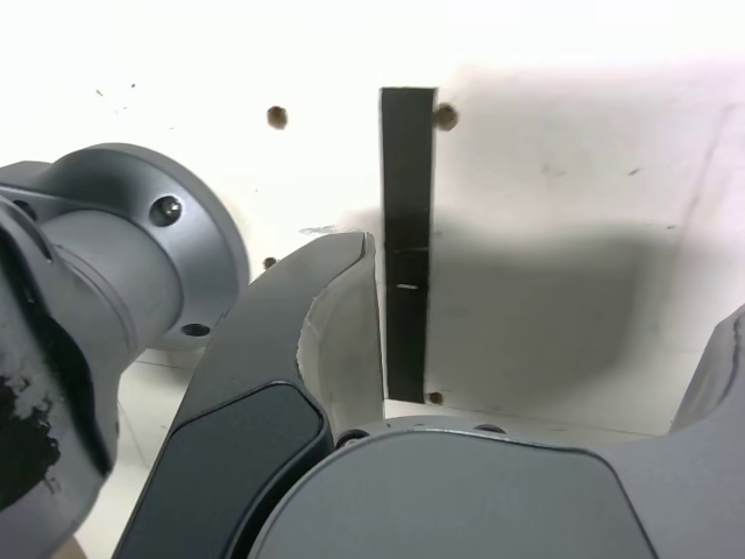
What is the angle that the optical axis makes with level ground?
58°
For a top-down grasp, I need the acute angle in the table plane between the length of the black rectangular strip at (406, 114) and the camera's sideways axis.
88°
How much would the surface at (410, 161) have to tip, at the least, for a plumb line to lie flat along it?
90°
